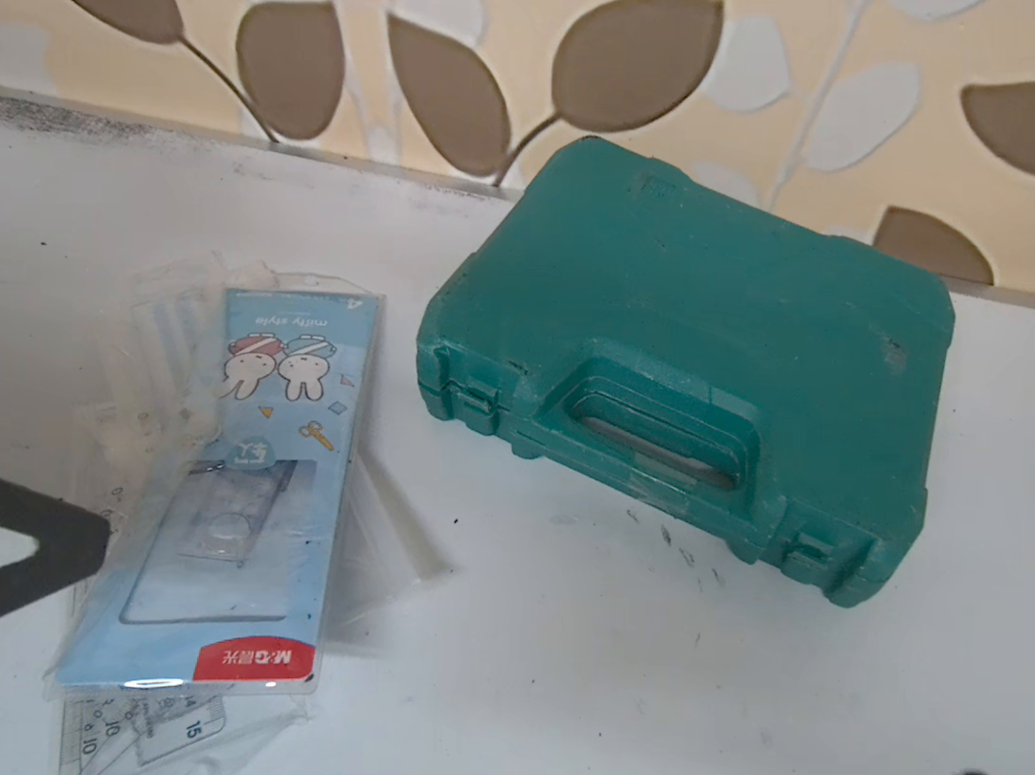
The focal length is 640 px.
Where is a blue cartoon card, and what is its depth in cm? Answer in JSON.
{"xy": [206, 600], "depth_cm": 27.0}
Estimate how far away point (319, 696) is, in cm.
25.7
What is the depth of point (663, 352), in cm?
30.4
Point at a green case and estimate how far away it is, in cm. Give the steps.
Pixel: (698, 348)
Opposite edges: (479, 250), (928, 459)
Size in pixels = sqrt((928 - 479)^2 + (459 - 250)^2) = 495 px
Real size ≈ 23.4 cm
Depth = focal length * real size / size in pixels = 640 * 23.4 / 495 = 30.3 cm
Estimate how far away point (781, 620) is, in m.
0.301
